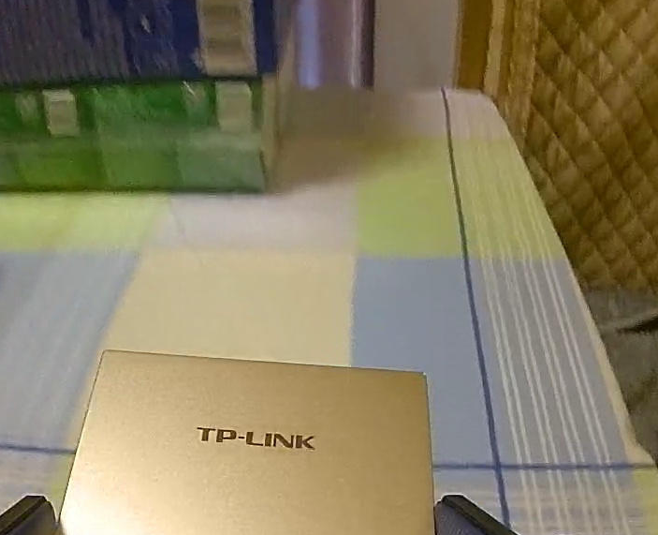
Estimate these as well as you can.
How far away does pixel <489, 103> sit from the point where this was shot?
681 millimeters
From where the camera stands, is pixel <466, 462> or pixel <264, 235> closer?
Pixel <466, 462>
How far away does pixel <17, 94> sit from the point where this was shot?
480 millimeters
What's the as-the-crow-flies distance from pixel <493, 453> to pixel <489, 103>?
432 millimeters
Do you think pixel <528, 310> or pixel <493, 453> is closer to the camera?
Pixel <493, 453>
